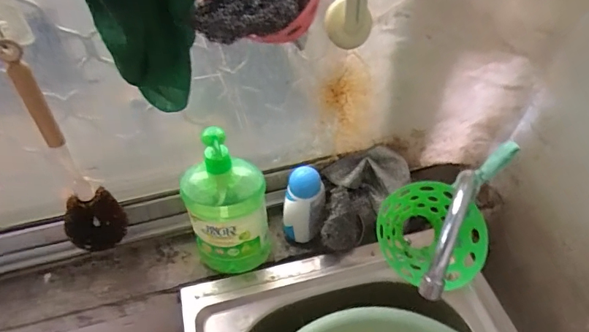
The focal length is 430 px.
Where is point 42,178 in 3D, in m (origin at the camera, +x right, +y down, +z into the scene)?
(-0.465, 0.022, 0.805)

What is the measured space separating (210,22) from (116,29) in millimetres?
85

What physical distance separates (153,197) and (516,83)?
1.956 feet

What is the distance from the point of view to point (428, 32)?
565mm

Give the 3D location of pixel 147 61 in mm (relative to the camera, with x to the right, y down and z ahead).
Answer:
(-154, -109, 455)

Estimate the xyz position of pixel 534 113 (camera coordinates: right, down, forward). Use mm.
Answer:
(378, -82, 675)

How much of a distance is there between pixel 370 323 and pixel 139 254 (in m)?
0.40

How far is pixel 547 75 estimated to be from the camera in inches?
24.23

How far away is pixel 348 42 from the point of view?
0.55 m

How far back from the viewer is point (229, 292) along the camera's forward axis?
669 millimetres

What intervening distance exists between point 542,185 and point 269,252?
475mm

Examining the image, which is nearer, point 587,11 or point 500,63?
point 587,11

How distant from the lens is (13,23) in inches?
18.42

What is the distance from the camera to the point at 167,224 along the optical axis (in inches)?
29.34

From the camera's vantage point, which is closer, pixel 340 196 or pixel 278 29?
pixel 278 29

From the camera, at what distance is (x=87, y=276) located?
0.71 metres

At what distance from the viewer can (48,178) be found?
808 mm

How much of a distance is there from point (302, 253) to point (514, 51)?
44.5cm

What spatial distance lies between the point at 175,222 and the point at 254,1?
0.46 metres

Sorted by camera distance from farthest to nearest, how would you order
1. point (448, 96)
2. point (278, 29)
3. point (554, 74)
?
1. point (448, 96)
2. point (554, 74)
3. point (278, 29)

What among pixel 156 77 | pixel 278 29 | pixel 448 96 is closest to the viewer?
pixel 278 29

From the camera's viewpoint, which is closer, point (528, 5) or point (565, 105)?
point (528, 5)

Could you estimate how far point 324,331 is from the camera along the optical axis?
2.053ft
